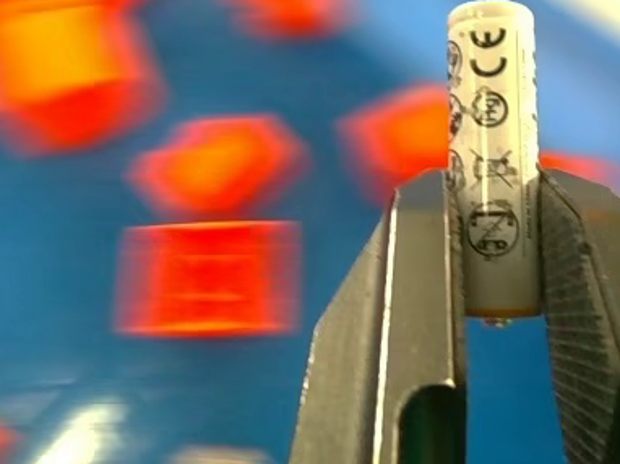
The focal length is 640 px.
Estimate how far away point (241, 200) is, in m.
0.19
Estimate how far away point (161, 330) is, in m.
0.17
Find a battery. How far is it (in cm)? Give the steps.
Pixel: (490, 163)
Edges: (493, 0), (493, 318)
Span in the image = 318 - 0 = 318 px
Actual span ≈ 4.7 cm
Depth = focal length × actual span / span in the image = 640 × 4.7 / 318 = 9.5 cm
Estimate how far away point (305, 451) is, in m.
0.06
